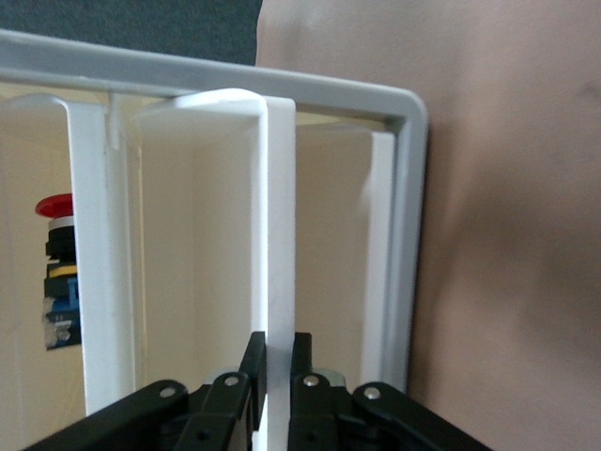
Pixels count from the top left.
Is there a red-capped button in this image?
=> yes
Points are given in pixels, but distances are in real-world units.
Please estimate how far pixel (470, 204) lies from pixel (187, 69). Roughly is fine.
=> 13 cm
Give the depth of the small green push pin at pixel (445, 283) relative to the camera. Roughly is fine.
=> no small green push pin in view
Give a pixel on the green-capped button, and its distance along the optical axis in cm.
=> no green-capped button in view
